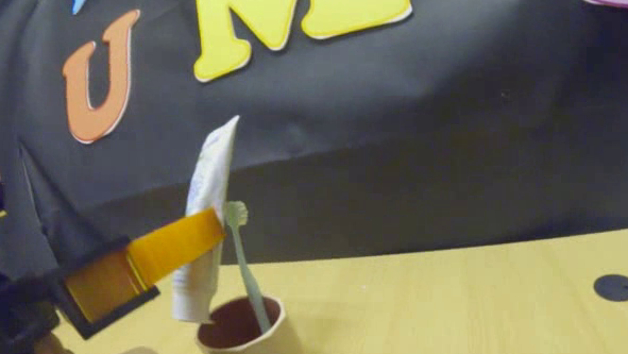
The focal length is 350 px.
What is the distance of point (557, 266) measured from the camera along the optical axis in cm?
31.6

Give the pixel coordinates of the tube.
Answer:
(210,172)

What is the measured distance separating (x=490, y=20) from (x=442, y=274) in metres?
0.365

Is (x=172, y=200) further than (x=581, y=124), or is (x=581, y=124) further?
(x=172, y=200)

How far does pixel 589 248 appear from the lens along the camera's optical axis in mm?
331

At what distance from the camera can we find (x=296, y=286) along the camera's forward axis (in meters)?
0.424

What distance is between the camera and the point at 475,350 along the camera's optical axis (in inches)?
9.11

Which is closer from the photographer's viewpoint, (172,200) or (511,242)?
(511,242)

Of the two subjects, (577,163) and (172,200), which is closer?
(577,163)

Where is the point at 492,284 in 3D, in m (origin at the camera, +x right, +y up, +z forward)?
(0.190, -0.122, 0.320)

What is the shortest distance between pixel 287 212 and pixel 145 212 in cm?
31.8

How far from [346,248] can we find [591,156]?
1.225ft

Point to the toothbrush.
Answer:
(254, 296)

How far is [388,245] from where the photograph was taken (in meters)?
0.468

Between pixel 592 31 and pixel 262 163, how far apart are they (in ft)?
1.678

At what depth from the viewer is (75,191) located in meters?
0.722

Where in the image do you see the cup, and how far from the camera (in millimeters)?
[265,353], 198 millimeters

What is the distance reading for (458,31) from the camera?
377 mm

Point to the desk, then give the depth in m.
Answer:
[493,321], 0.261 m

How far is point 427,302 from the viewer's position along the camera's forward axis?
32.0 centimetres

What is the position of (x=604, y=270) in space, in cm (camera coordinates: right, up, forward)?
(32.2, -9.7, 27.8)
